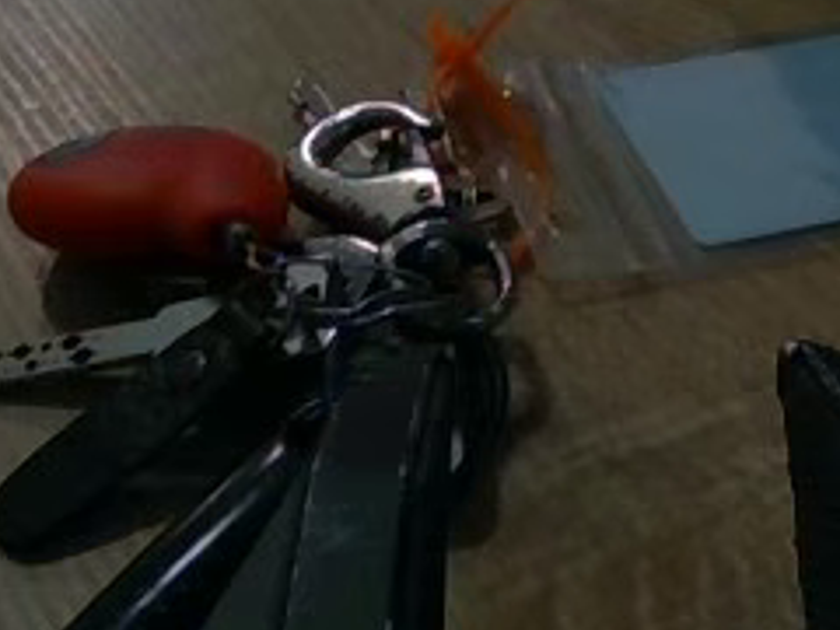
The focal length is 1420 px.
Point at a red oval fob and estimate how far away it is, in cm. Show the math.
Position in the image: (155, 190)
Opposite edges: (8, 196), (285, 196)
Apparent size = 285 - 8 = 277 px
Real size ≈ 4.4 cm
Distance = focal length · real size / apparent size = 1420 · 4.4 / 277 = 22.6 cm
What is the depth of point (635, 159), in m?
0.254
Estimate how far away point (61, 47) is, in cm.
28.2
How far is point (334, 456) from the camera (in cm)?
9.0
